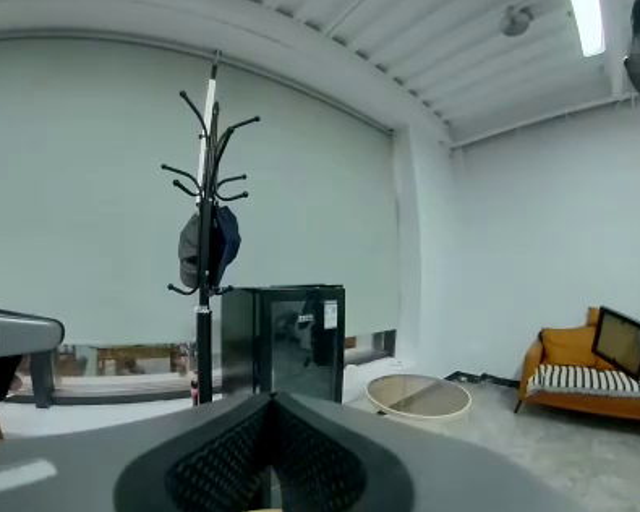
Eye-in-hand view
The camera sees point (x=64, y=308) at a depth of 0.73 m.
The scene depth at point (x=423, y=355) is 1.99 m.
A straight line from point (x=452, y=344) to point (x=217, y=281) would be 2.45 m long.
Point (x=452, y=344) sits deeper in the scene than point (x=415, y=328), by 0.32 m.
Point (x=217, y=281) sits 0.74 m from the camera.
As far as I can tell, point (x=383, y=112) is 2.13 m from the camera.
